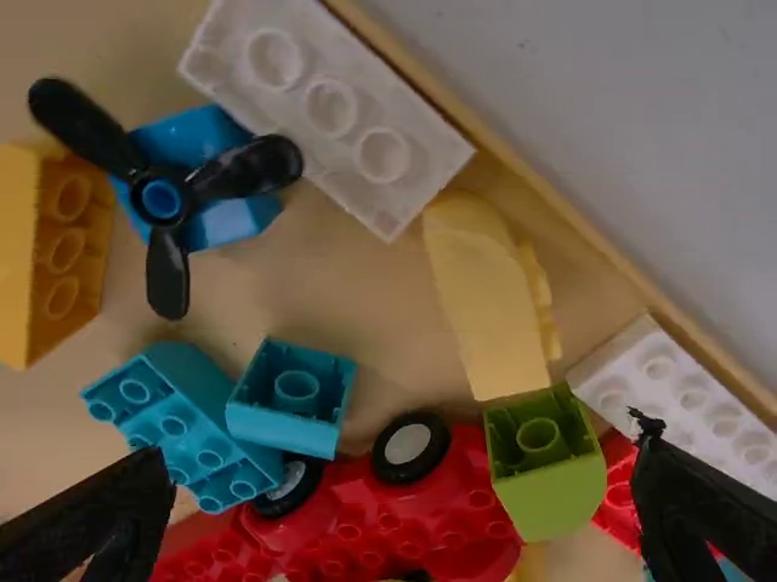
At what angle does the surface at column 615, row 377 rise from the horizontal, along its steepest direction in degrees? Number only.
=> 12
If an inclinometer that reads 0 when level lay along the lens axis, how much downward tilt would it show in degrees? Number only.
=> 63
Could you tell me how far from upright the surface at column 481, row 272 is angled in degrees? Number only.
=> 89
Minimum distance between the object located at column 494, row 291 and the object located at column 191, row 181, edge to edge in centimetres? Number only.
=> 2.9
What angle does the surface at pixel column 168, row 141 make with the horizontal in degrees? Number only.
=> 8
